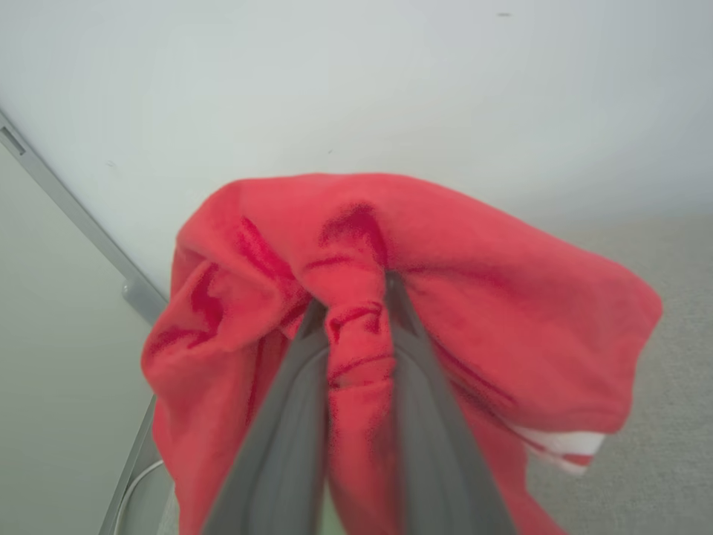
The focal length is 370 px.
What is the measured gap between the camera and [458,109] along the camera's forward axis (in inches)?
15.80

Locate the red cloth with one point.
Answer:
(495, 297)

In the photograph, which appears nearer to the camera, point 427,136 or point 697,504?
point 697,504

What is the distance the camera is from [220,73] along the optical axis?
0.416 metres

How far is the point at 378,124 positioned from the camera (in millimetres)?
429

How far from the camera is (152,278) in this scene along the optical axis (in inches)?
26.36

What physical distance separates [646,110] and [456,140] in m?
0.206

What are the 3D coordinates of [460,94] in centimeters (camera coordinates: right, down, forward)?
(11.5, -19.1, 39.0)

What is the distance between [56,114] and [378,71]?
1.441 feet

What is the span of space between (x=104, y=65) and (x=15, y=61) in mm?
124

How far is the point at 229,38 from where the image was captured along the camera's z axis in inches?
15.31

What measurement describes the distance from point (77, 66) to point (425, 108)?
0.424 meters

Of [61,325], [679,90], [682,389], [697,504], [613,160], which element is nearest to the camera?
[697,504]

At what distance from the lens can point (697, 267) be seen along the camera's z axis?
29.4cm

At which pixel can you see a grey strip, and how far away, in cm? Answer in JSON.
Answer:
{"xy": [50, 178], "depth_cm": 51.2}

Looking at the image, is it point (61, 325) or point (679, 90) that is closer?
point (679, 90)

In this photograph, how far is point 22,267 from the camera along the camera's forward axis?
18.52 inches

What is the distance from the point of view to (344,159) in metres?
0.467

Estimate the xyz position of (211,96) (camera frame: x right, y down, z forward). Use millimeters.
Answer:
(-175, -207, 438)
